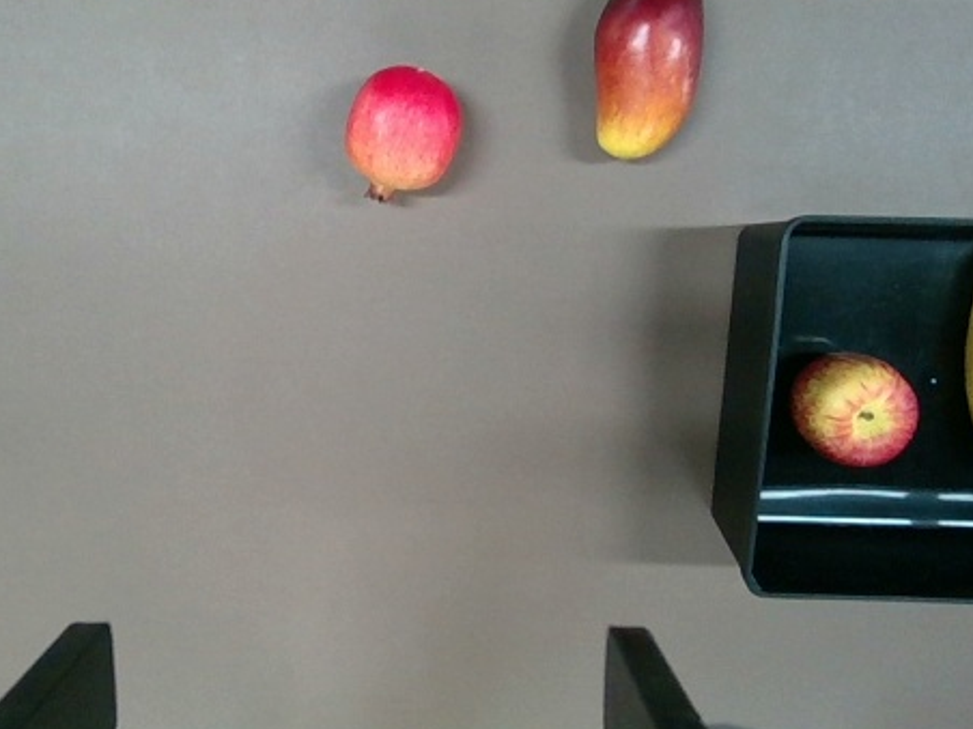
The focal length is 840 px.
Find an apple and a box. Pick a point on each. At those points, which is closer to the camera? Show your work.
Apple: pixel (857, 411), depth ~ 54.2 cm
Box: pixel (933, 523), depth ~ 62.5 cm
Compare the depths: 54.2 < 62.5
Answer: apple
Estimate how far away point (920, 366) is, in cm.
60.3
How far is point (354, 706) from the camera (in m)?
0.67
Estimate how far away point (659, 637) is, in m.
0.65
